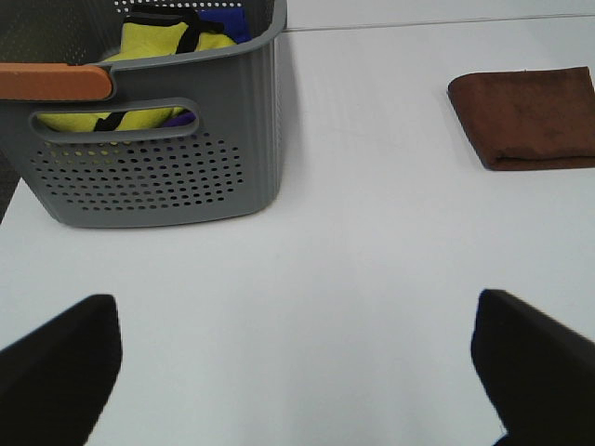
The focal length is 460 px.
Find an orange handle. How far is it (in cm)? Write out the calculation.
Pixel: (56, 82)
Opposite edges: (55, 101), (56, 64)
Apparent size = sqrt((56 - 55)^2 + (101 - 64)^2) = 37 px
Physical size: about 2.3 cm
Depth = focal length * physical size / apparent size = 460 * 2.3 / 37 = 28.6 cm
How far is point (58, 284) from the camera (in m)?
0.40
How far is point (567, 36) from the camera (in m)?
0.62
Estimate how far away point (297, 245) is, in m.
0.42
